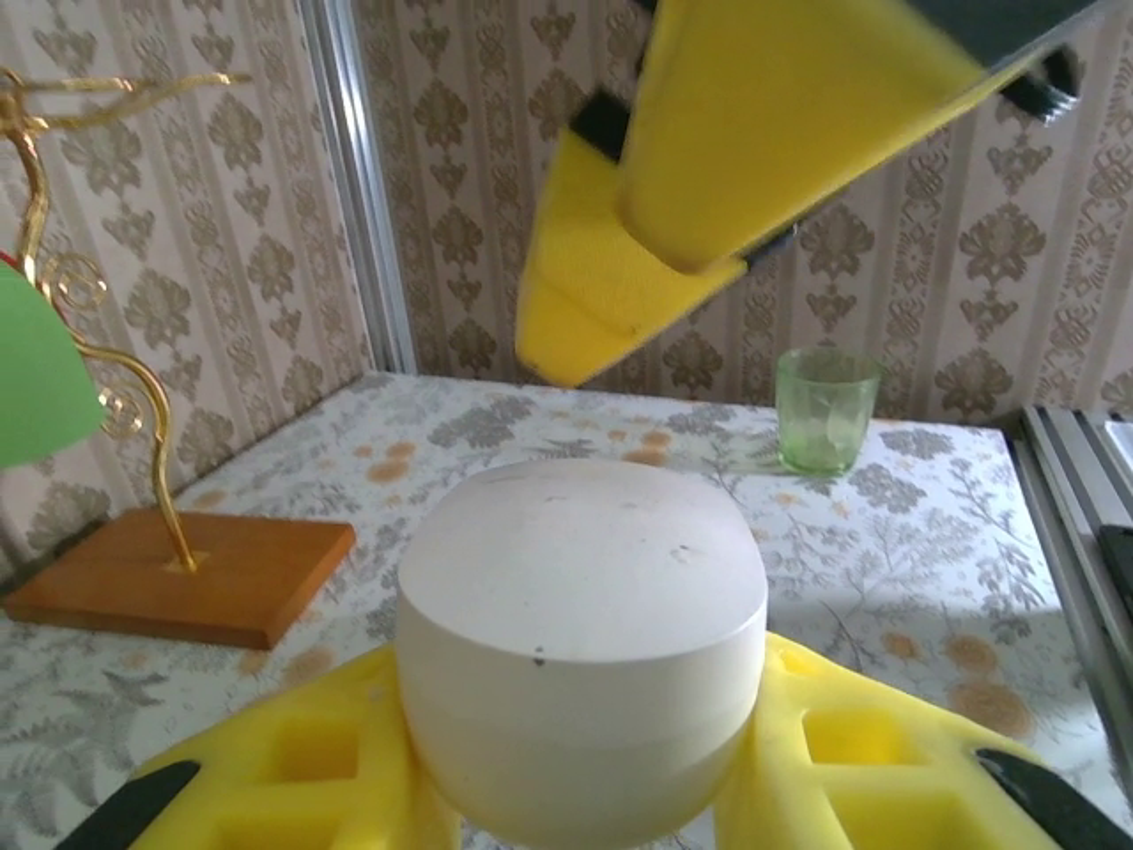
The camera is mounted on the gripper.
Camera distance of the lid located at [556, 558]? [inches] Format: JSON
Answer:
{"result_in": 2.7}
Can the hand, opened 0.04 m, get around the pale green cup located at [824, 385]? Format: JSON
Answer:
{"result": false}
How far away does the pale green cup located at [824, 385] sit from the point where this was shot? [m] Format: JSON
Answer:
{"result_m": 0.539}
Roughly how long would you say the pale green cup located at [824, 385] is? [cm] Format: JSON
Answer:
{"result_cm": 11.2}
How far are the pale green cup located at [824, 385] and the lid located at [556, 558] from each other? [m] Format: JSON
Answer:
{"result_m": 0.513}
